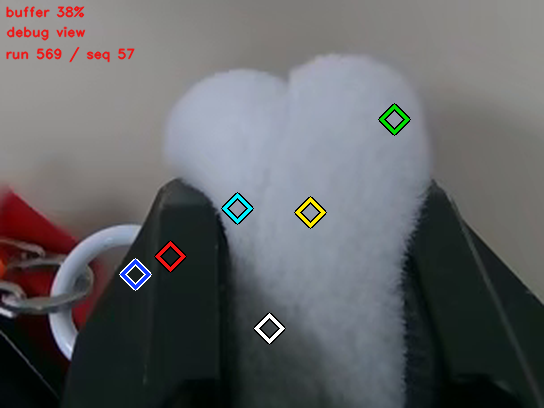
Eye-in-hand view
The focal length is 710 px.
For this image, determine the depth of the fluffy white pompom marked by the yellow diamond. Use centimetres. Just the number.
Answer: 7.0
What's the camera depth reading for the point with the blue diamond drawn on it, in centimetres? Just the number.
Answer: 6.8
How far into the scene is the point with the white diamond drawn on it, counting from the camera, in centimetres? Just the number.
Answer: 6.9
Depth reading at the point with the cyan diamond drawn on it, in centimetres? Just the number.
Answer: 7.3
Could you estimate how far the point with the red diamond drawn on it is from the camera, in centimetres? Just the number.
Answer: 6.8
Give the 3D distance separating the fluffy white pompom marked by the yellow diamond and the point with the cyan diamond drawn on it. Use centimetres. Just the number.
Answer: 0.8
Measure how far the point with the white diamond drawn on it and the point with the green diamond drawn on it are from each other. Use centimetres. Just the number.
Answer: 2.5
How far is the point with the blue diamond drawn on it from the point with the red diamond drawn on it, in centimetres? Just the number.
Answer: 0.4
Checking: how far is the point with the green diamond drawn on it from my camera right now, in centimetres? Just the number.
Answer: 7.4
